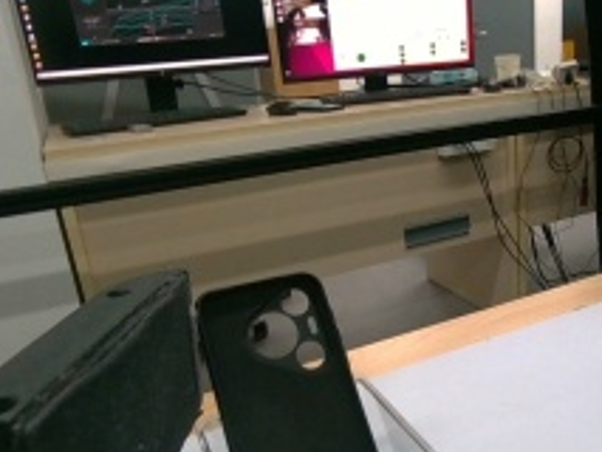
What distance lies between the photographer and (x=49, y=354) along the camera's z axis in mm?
73

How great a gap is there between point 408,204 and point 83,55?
3.008ft

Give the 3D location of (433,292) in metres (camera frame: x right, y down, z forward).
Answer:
(0.497, 0.248, 2.233)

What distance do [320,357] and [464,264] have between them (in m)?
1.780

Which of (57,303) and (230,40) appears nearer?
(57,303)

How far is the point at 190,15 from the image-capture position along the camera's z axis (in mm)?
1754

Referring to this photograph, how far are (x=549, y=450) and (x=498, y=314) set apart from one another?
0.265m

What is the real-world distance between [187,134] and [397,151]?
48.3 cm

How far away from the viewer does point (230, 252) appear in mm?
1541

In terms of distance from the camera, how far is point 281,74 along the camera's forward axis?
1869 millimetres

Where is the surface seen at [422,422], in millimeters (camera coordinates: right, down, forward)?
(90, 145, 439)

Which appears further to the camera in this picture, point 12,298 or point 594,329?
point 12,298

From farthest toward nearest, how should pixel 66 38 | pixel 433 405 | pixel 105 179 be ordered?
pixel 66 38, pixel 105 179, pixel 433 405

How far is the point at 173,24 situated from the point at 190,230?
60.6 cm

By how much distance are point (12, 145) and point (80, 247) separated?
24.6cm

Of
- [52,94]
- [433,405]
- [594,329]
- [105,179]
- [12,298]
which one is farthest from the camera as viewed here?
[52,94]

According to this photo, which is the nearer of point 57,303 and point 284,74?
point 57,303

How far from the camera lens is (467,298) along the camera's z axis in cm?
209.0

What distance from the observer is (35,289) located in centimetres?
140.0

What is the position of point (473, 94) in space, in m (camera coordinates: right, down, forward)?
(0.492, -0.375, 1.703)

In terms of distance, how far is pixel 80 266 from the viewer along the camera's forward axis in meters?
1.449

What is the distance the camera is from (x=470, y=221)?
1.714 meters

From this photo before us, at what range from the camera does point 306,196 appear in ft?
5.126
